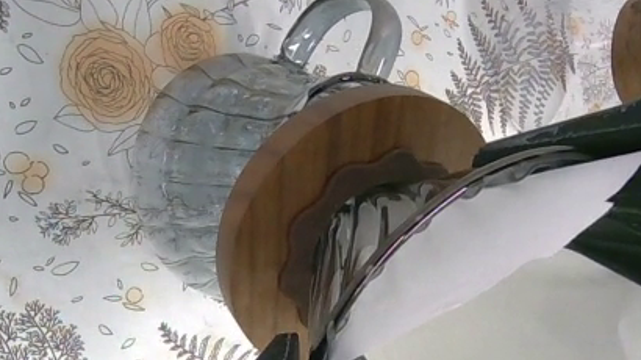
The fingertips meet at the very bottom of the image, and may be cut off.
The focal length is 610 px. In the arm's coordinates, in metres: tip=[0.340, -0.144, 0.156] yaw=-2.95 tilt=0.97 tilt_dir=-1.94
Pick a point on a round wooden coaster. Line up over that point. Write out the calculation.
Round wooden coaster: at (355, 126)
Where the gripper would land: (232, 323)
Error right in the image: about 0.024 m
Error up in the image: about 0.057 m
Image right, in the arm's axes = (cos(yaw), sin(yaw)) = (cos(-2.95), sin(-2.95)) = (-0.982, -0.190)
Image up, in the arm's axes = (-sin(yaw), cos(yaw)) = (0.190, -0.982)
Move = error right * image right + error up * image up = 0.024 * (-0.982, -0.190) + 0.057 * (0.190, -0.982) = (-0.013, -0.061) m
Goal = tip + move = (0.340, -0.144) + (-0.013, -0.061) = (0.327, -0.205) m
Distance to move = sqrt((-0.013)^2 + (-0.061)^2) = 0.062 m
Lined up to begin with (within 0.02 m)? 0.062 >= 0.02, so no
